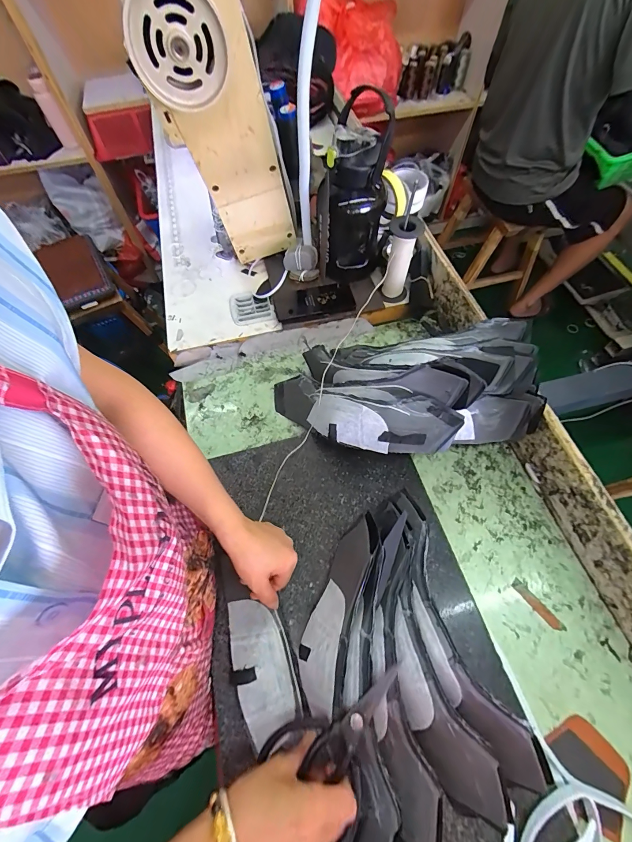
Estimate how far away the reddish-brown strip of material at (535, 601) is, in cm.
44.8
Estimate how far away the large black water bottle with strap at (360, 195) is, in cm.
60.0
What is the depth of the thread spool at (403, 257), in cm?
61.7
